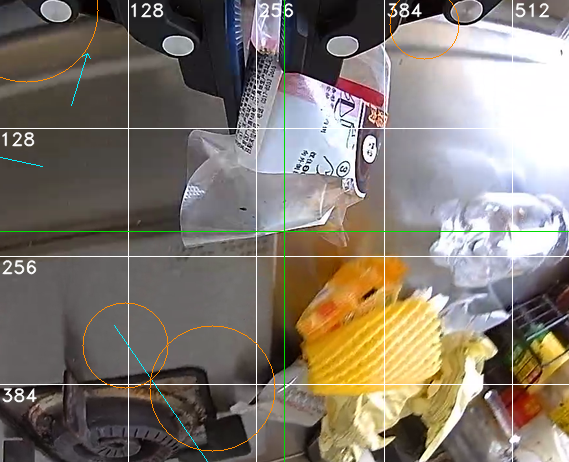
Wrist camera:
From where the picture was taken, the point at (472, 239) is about 257 millimeters away.
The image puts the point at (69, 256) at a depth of 181 millimeters.
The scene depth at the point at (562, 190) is 313 millimeters.
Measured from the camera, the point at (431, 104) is 204 millimeters away.
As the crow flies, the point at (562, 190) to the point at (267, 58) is 348 millimeters.
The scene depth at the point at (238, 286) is 231 millimeters.
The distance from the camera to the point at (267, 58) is 93 millimeters.
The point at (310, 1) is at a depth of 68 millimeters.
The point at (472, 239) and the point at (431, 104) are 105 millimeters apart.
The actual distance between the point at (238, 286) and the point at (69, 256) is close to 97 millimeters.
